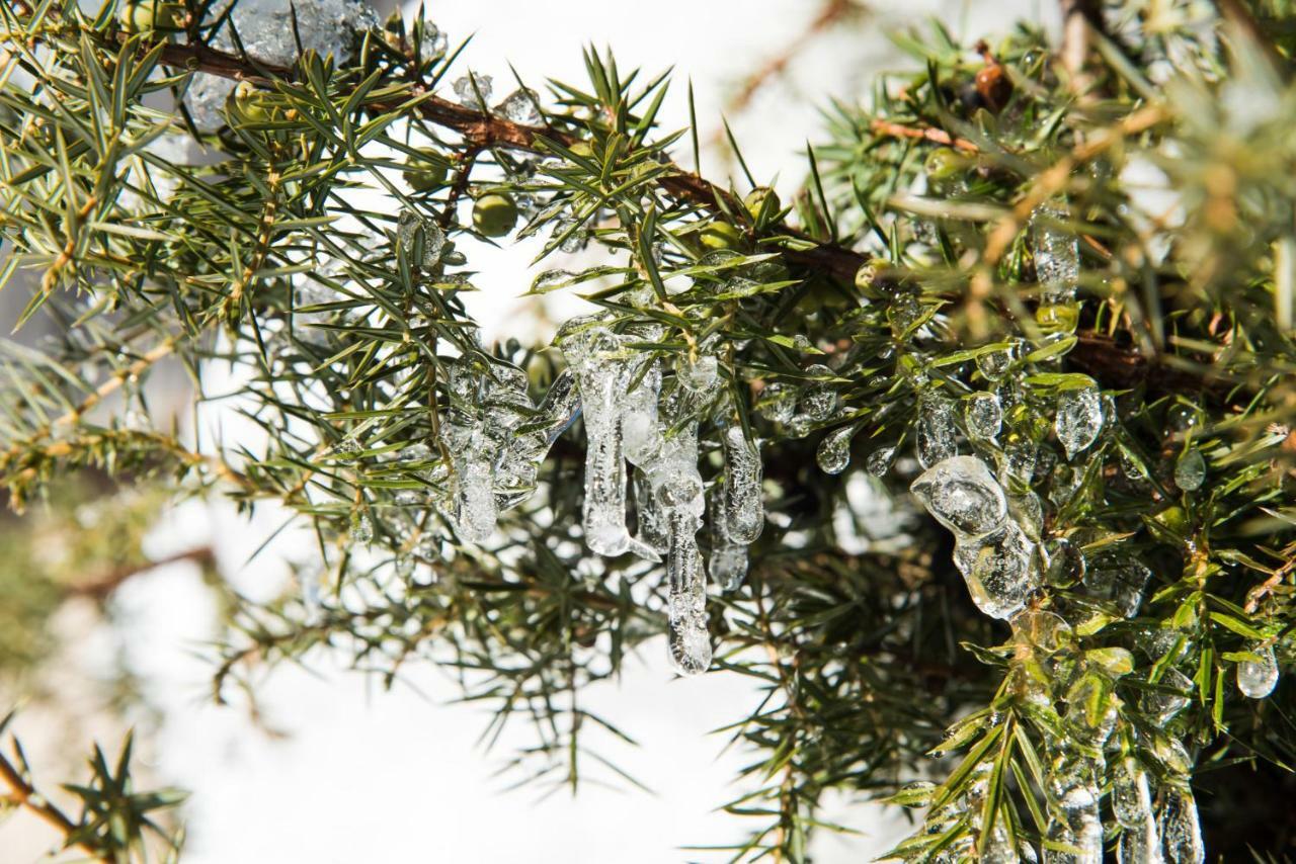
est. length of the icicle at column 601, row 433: 0.035 metres
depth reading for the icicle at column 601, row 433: 0.213 metres
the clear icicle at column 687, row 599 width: 0.006 metres
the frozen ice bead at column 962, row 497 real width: 0.013 metres
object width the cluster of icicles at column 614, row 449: 0.044 metres
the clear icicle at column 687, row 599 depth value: 0.221 metres
